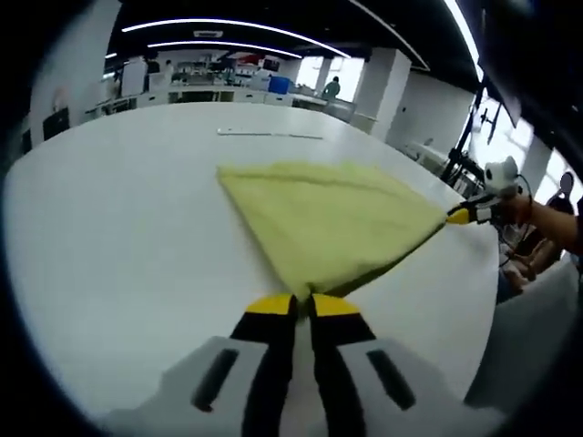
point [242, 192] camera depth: 9 inches
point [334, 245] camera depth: 7 inches
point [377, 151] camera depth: 24 inches
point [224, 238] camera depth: 6 inches
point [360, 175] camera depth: 14 inches
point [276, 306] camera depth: 4 inches
